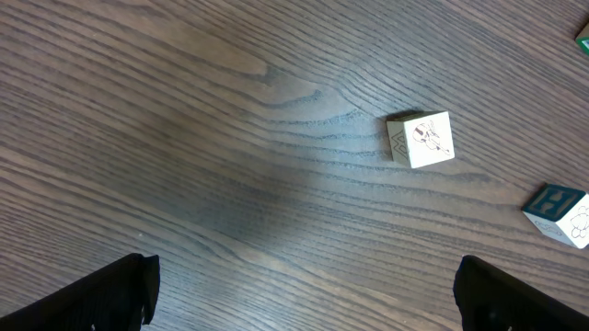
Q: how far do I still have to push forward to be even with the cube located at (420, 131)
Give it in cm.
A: 10.7 centimetres
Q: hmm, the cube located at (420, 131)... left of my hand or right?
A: right
